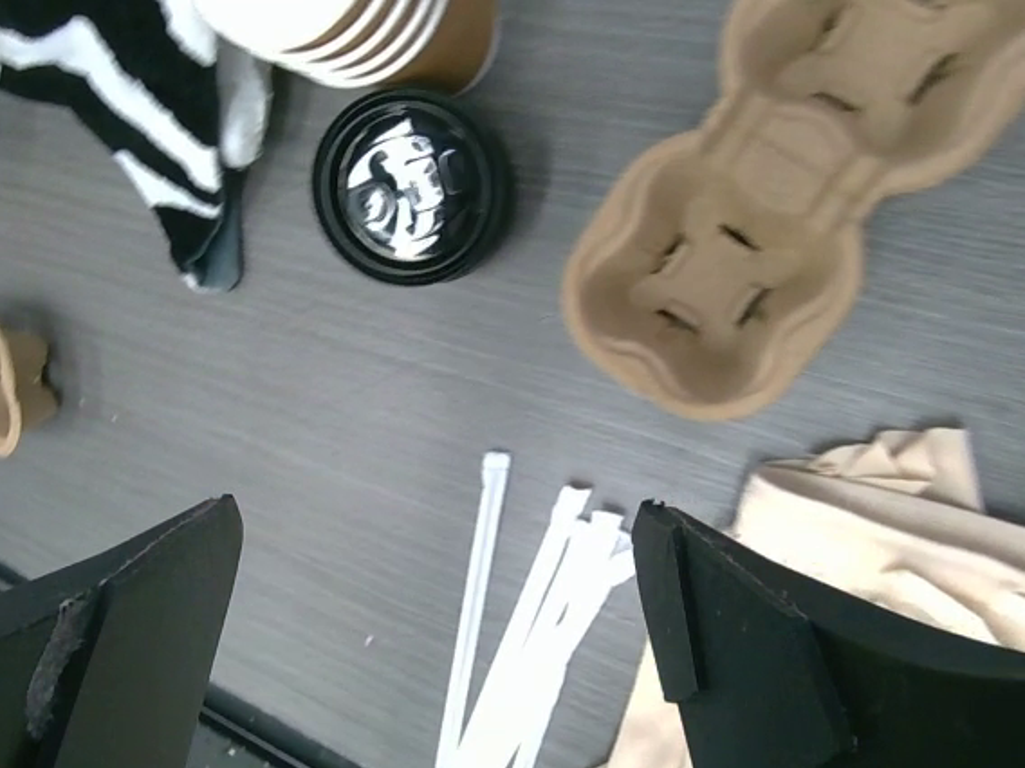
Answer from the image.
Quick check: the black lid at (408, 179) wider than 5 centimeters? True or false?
true
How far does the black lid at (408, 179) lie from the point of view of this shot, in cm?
about 34.1 centimeters
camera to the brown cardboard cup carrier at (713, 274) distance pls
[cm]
about 32.3 centimeters
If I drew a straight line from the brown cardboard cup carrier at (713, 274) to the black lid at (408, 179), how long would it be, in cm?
about 15.1 centimeters
